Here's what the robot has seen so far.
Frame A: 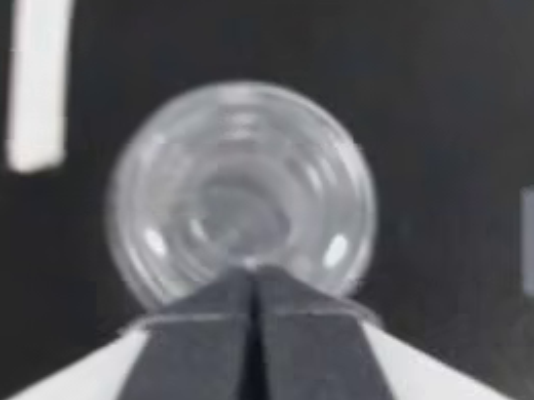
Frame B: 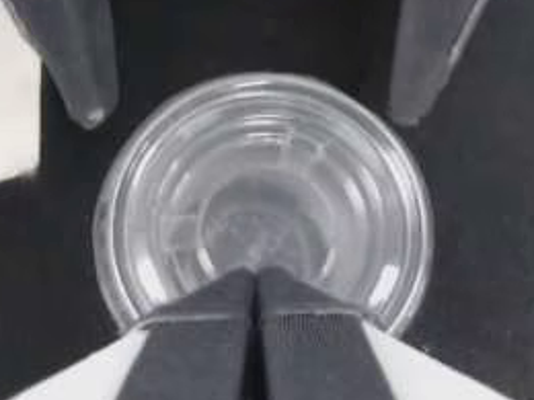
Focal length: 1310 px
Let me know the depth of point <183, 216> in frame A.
22.2 cm.

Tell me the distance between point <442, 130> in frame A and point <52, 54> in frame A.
7.9 cm.

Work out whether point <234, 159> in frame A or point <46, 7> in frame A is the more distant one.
Point <46, 7> in frame A.

